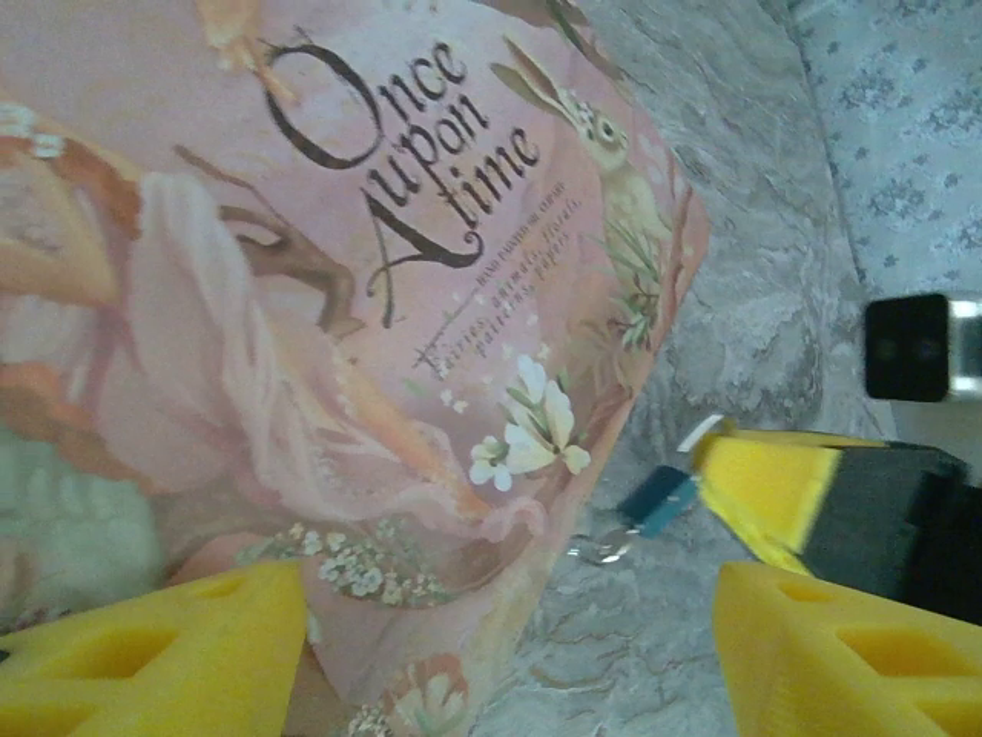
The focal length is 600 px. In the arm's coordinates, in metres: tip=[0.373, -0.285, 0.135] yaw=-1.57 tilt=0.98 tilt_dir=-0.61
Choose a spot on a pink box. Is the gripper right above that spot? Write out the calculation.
Pink box: pixel (307, 307)
Spot straight below the gripper: (400, 587)
Offset right in the image ≈ -0.025 m
Offset up in the image ≈ 0.051 m
Image right, in the arm's axes = (cos(yaw), sin(yaw)) = (cos(-1.57), sin(-1.57)) = (0.001, -1.000)
Image up, in the arm's axes = (-sin(yaw), cos(yaw)) = (1.000, 0.001)
Move = offset right × image right + offset up × image up = -0.025 × (0.001, -1.000) + 0.051 × (1.000, 0.001) = (0.051, 0.025) m
Goal = tip + move = (0.373, -0.285) + (0.051, 0.025) = (0.424, -0.260) m
Length of the move = √(0.051² + 0.025²) = 0.057 m
Lined up (within 0.02 m)? 0.057 ≥ 0.02, so no
